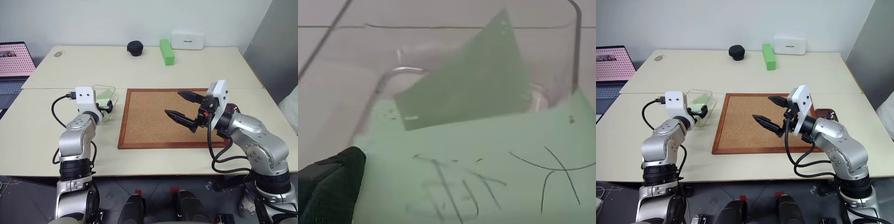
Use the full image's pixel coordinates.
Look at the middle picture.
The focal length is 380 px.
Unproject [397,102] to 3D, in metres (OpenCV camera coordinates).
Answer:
(-0.019, -0.003, 0.143)

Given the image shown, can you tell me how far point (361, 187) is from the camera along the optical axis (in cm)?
10.0

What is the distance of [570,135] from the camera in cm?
10.3

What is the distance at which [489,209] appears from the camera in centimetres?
9.2

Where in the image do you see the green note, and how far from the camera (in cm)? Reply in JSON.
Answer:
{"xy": [489, 205], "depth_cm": 9.3}

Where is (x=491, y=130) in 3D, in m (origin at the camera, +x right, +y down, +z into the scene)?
(0.013, 0.006, 0.112)

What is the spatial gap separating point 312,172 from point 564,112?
71mm

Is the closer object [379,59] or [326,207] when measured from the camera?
[326,207]

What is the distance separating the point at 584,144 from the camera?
10.0cm

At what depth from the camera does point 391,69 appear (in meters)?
0.224

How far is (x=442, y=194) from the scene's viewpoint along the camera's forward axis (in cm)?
9.6

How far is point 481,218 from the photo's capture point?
9.2cm

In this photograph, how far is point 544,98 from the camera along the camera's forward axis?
19.8 centimetres

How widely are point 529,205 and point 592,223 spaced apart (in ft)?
0.050

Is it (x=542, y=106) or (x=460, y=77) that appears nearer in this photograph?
(x=460, y=77)

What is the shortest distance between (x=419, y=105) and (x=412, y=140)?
0.036m

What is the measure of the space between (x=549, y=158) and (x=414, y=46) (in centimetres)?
15.2

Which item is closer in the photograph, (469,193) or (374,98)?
(469,193)
